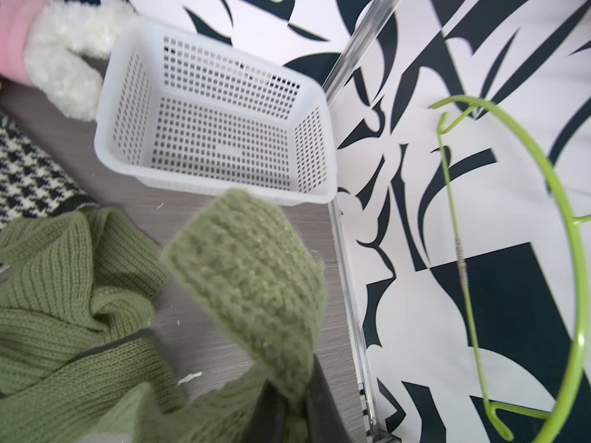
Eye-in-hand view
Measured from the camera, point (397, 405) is 44 cm away.
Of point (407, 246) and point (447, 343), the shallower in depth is point (447, 343).
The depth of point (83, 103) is 34 cm.
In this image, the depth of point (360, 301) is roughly 50 cm.
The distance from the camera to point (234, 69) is 46 cm.
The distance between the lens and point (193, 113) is 49 cm.
